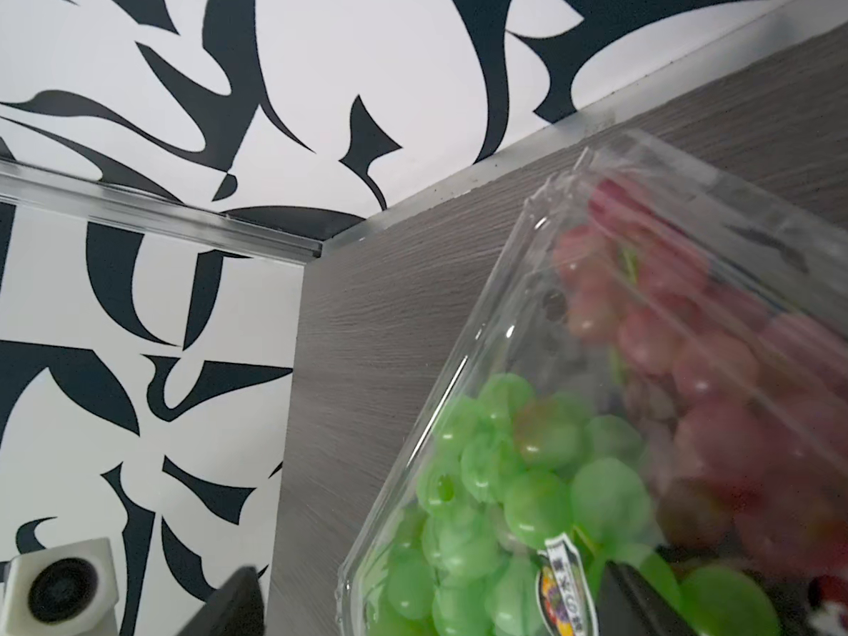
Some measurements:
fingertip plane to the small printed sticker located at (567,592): 0.9 centimetres
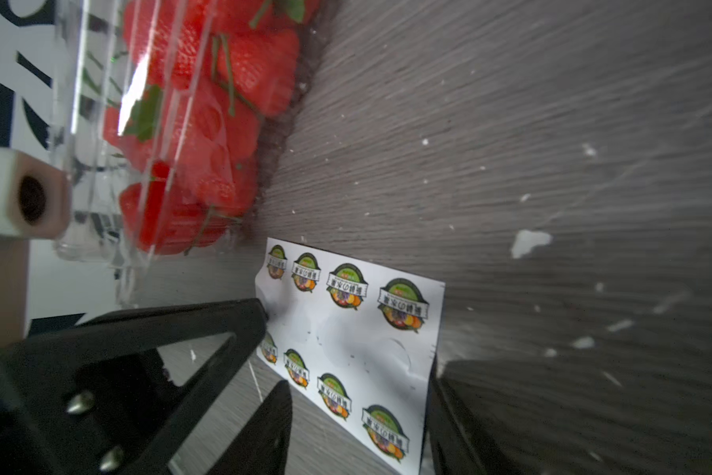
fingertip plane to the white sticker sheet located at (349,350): 2.4 centimetres
